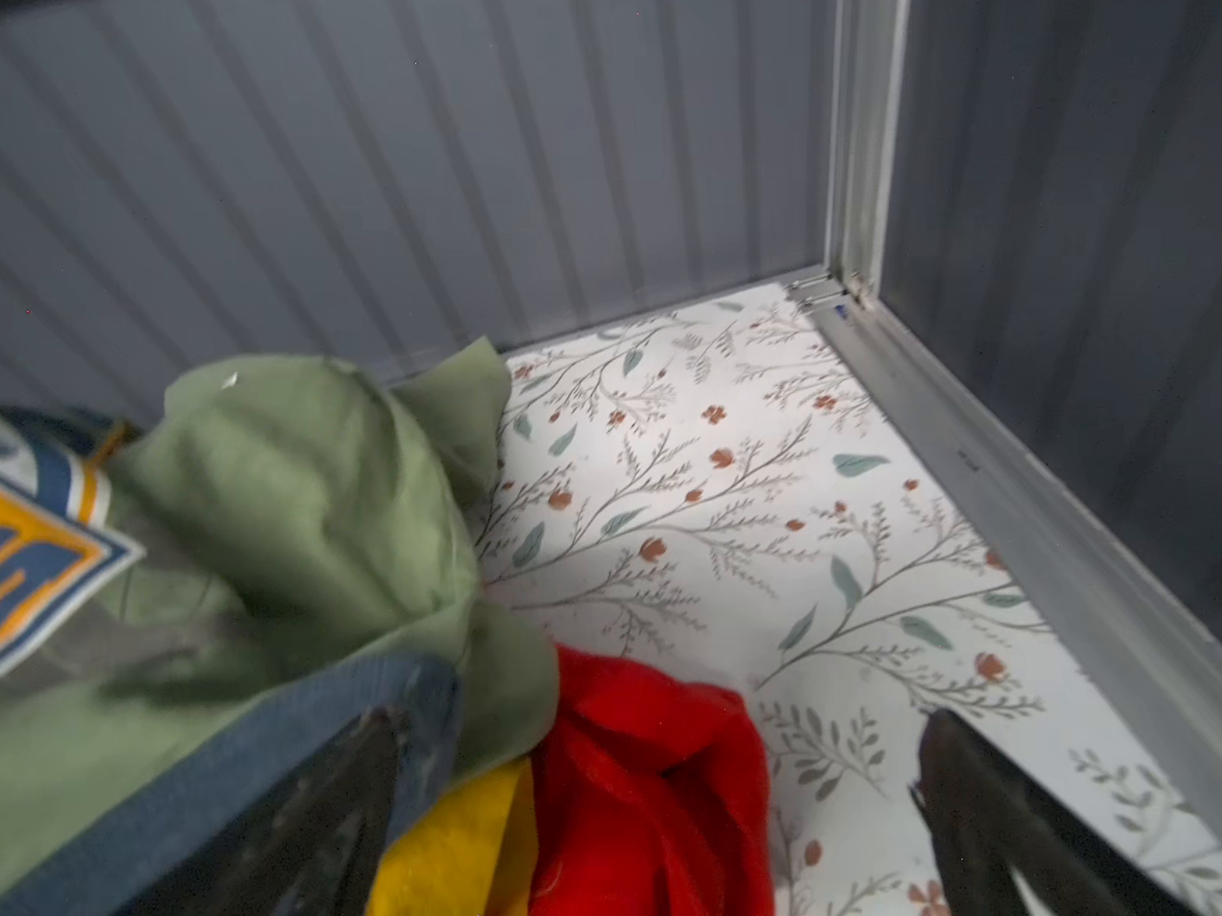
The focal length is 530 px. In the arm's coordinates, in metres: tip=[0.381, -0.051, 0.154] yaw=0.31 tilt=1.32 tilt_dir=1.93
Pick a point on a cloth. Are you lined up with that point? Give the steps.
Cloth: pixel (653, 781)
Going straight down, the gripper lands at: (706, 872)
Gap right in the image ≈ -0.016 m
Gap up in the image ≈ 0.023 m
Image right, in the arm's axes = (cos(yaw), sin(yaw)) = (cos(0.31), sin(0.31)) = (0.952, 0.305)
Image up, in the arm's axes = (-sin(yaw), cos(yaw)) = (-0.305, 0.952)
Move = gap right × image right + gap up × image up = -0.016 × (0.952, 0.305) + 0.023 × (-0.305, 0.952) = (-0.022, 0.017) m
Goal = tip + move = (0.381, -0.051) + (-0.022, 0.017) = (0.359, -0.034) m
Distance to move = √((-0.022)² + 0.017²) = 0.028 m
Lined up (within 0.02 m)? 0.028 ≥ 0.02, so no
